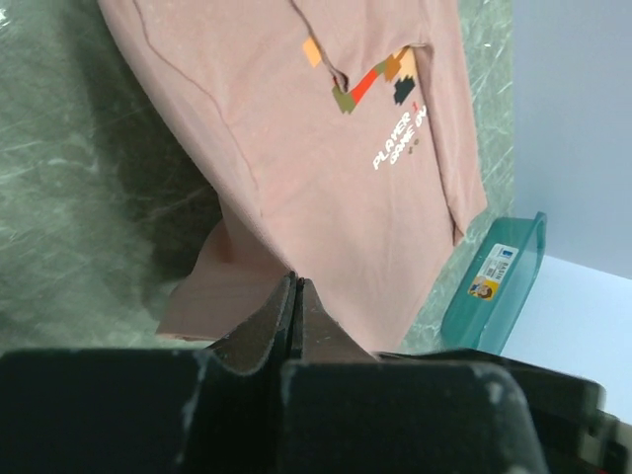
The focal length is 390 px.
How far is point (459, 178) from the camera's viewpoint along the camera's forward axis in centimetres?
59.3

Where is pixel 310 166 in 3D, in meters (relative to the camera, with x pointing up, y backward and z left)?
(0.066, -0.350, 0.004)

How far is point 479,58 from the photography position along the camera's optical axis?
0.545 m

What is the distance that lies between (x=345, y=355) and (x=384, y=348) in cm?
54.1

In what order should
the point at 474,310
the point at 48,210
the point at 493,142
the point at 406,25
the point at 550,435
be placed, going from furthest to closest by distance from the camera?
the point at 474,310 > the point at 493,142 > the point at 406,25 > the point at 48,210 > the point at 550,435

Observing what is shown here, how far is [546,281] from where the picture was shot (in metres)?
0.945

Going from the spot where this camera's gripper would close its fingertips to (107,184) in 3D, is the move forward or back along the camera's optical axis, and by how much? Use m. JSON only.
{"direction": "forward", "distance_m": 0.080}

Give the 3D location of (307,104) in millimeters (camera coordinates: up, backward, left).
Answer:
(114, -325, 6)

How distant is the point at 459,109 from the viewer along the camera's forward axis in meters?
0.529

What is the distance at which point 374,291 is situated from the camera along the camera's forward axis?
1.688 feet

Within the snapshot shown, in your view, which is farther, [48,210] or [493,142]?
[493,142]

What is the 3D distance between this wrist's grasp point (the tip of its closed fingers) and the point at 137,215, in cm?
15.0

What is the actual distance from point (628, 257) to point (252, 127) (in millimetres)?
904

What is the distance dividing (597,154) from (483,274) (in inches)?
11.41

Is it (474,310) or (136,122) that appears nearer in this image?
(136,122)

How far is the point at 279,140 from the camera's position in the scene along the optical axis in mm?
314

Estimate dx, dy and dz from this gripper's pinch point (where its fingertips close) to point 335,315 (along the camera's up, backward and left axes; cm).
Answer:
(-7.2, -30.7, -3.0)

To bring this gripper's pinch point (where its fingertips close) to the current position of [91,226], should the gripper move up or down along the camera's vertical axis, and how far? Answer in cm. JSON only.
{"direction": "up", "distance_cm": 2.5}

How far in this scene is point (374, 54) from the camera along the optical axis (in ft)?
1.167

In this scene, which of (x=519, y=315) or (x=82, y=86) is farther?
(x=519, y=315)

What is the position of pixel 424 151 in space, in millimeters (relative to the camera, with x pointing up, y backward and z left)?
(114, -499, -142)

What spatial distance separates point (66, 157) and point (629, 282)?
1087 millimetres

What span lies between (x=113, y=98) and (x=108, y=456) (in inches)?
9.20

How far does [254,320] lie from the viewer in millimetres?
99

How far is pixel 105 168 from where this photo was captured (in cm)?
22.5

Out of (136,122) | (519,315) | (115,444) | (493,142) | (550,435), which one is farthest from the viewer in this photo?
(519,315)
